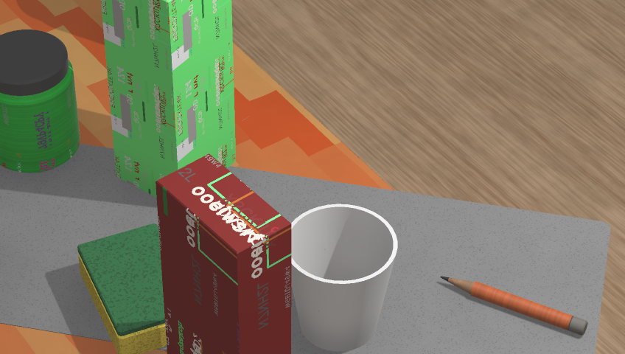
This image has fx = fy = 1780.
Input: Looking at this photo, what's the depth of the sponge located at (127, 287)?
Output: 129 cm
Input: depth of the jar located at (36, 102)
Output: 137 cm
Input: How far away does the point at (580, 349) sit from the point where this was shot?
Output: 129 cm
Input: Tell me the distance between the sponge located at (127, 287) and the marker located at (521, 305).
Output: 29 cm
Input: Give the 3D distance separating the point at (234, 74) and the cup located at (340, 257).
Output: 28 cm
